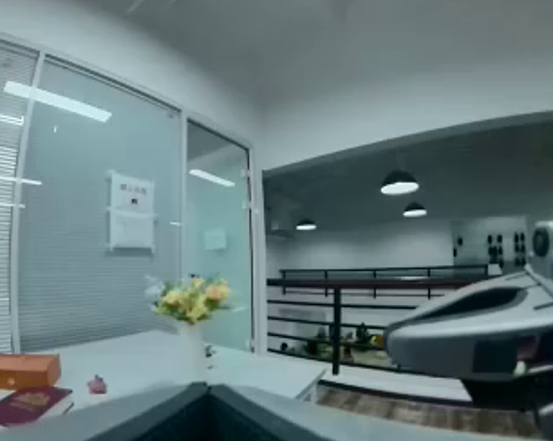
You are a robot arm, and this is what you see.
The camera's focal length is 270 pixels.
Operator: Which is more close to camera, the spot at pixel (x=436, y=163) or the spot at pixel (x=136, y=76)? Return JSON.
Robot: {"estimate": "spot at pixel (x=136, y=76)"}
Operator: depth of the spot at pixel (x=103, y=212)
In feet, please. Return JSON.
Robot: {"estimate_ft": 4.6}
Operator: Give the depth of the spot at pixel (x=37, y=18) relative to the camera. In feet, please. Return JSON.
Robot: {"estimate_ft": 3.5}
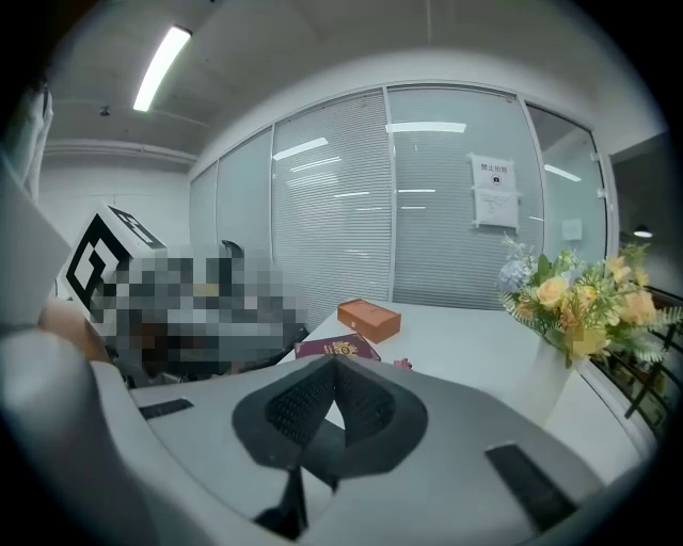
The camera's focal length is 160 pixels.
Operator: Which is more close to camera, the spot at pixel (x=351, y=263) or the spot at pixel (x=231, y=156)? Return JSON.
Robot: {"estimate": "spot at pixel (x=351, y=263)"}
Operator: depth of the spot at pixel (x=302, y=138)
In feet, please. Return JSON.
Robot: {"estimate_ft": 3.7}
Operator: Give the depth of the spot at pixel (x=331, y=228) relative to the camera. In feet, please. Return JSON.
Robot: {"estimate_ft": 3.9}
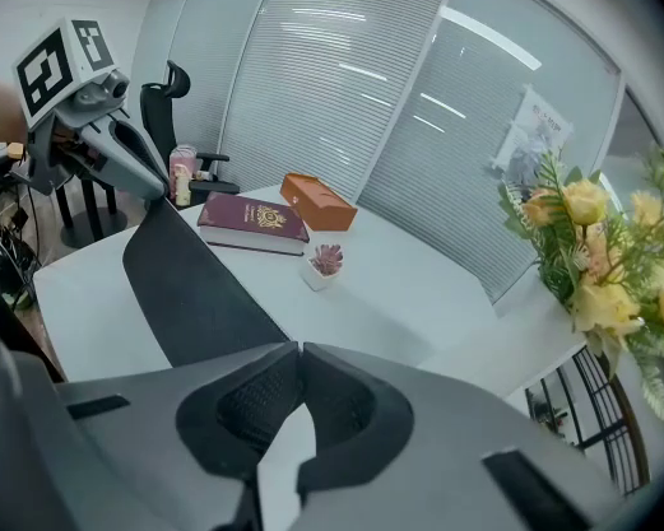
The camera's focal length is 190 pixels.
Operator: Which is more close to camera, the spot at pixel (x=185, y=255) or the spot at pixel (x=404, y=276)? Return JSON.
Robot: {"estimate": "spot at pixel (x=185, y=255)"}
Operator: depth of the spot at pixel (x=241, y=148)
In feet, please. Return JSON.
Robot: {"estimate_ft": 3.6}
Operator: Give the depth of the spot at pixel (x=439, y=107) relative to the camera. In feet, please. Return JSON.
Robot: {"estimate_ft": 2.3}
